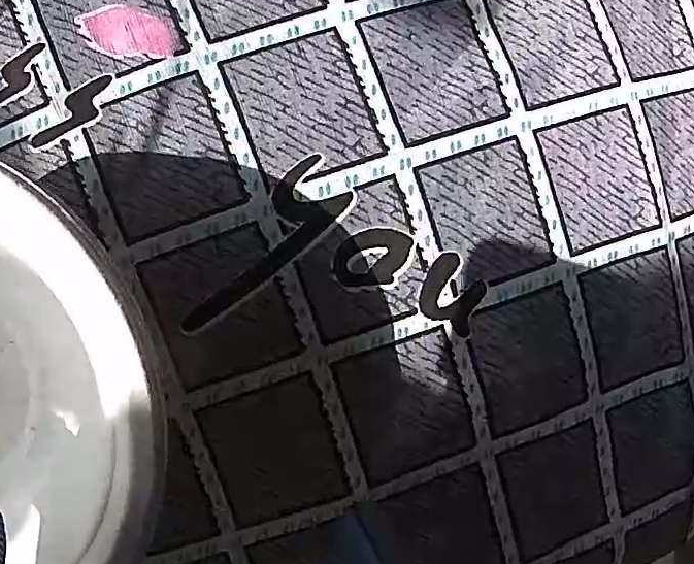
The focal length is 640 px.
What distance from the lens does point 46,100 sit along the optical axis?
0.498ft

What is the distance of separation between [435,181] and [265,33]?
0.060 meters

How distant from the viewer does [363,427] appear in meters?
0.177

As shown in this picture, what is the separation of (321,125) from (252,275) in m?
0.044

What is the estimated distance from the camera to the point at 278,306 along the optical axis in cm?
17.0

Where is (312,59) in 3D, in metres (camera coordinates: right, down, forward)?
(-0.007, -0.059, 0.164)

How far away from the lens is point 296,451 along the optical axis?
17.5 cm

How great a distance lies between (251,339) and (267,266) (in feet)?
0.066

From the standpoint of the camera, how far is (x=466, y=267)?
17.8 centimetres

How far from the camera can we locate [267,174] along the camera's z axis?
0.166m

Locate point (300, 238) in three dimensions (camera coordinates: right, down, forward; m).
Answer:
(-0.012, -0.011, 0.169)

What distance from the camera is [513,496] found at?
0.189 metres

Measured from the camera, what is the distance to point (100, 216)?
0.158 m

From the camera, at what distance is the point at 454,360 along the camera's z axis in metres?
0.180

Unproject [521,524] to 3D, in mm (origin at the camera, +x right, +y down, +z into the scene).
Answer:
(60, 75, 191)

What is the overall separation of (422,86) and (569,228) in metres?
0.059

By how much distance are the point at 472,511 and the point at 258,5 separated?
0.159m

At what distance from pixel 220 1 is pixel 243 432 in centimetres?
11.8
